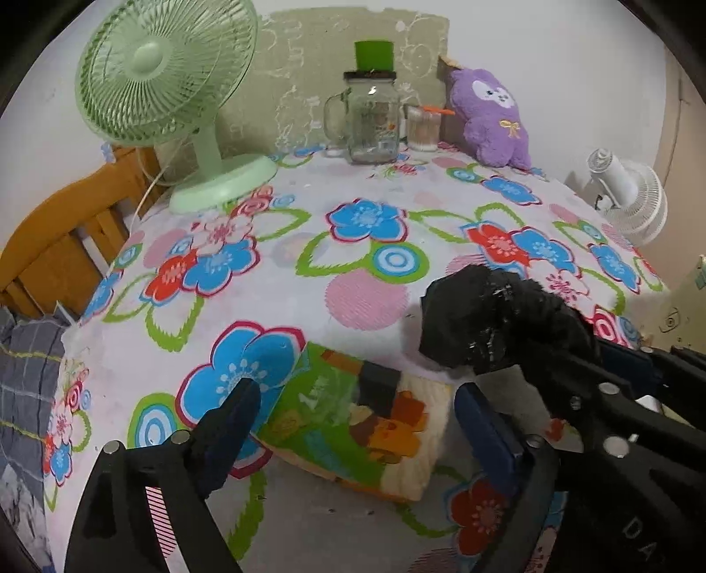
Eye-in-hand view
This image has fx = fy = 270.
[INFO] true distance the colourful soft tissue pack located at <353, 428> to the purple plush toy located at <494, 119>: 18.7 inches
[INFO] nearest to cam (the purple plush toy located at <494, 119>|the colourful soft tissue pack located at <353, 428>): The colourful soft tissue pack
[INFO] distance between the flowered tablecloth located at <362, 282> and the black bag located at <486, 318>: 4.0 inches
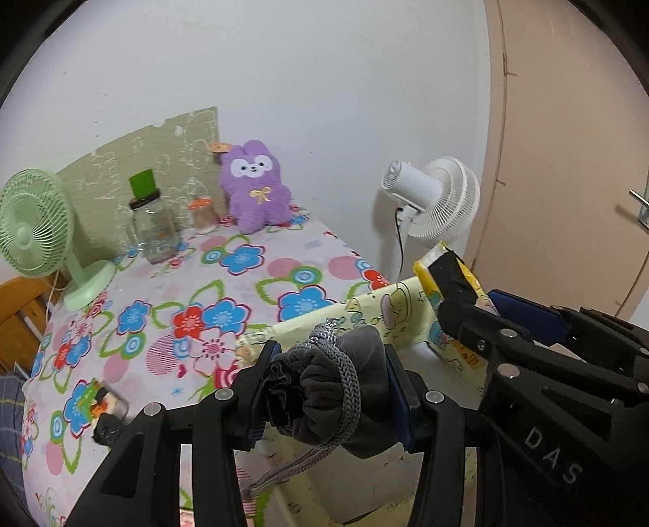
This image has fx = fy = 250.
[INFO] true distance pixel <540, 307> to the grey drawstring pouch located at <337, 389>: 4.5 inches
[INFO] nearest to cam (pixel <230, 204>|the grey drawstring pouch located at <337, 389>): The grey drawstring pouch located at <337, 389>
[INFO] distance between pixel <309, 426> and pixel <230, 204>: 20.1 inches
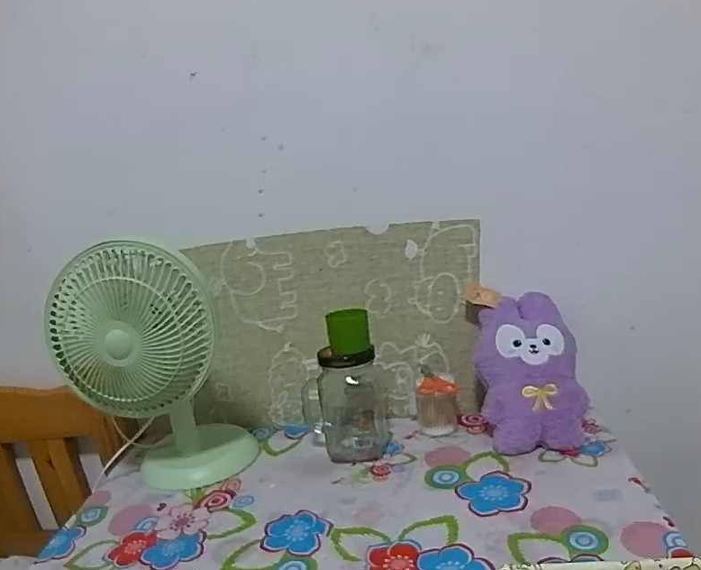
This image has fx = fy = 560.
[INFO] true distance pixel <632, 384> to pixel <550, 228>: 10.9 inches
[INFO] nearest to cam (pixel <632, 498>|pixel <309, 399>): Pixel <632, 498>
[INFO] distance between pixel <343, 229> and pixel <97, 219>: 15.3 inches
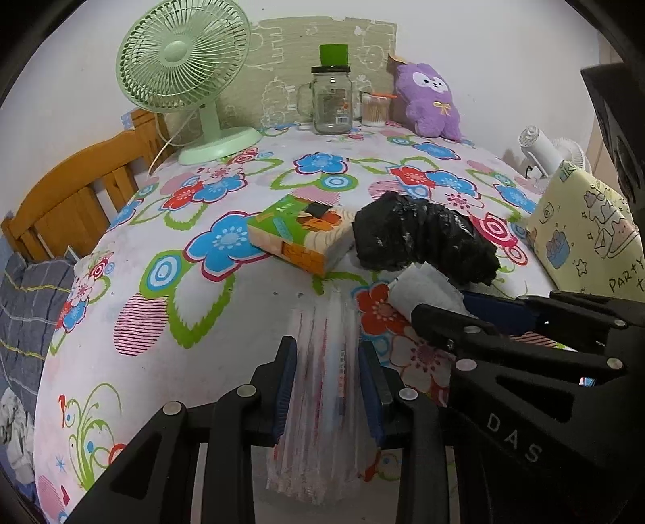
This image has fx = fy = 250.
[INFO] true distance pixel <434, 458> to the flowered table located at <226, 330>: 5.3 inches
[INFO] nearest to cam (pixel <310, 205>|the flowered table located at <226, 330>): The flowered table located at <226, 330>
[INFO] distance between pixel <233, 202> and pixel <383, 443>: 10.3 inches
